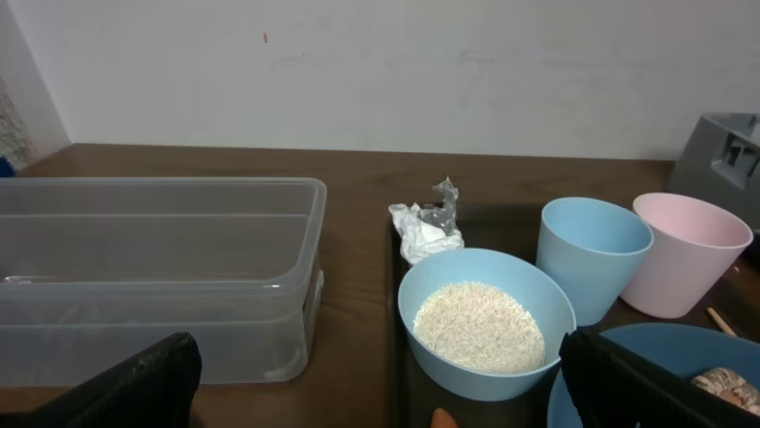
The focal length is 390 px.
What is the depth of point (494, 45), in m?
0.53
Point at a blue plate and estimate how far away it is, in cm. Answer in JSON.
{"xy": [690, 350], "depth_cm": 24.5}
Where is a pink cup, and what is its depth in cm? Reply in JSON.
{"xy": [684, 272], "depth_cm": 27.7}
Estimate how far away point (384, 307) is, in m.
0.33
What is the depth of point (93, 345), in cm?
23.4
